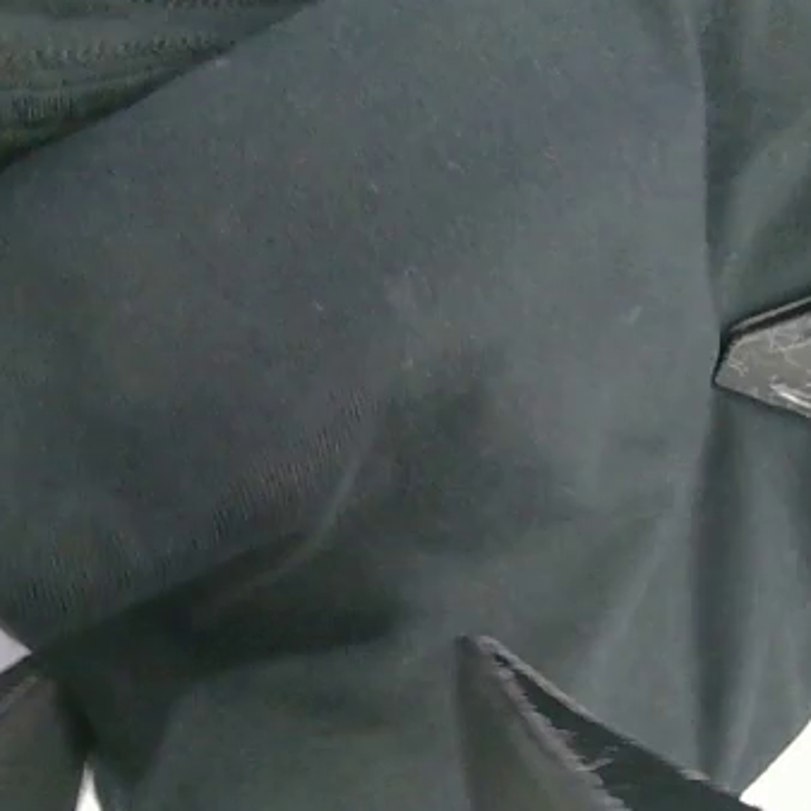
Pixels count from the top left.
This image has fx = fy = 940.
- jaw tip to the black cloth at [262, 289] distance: 6 centimetres.
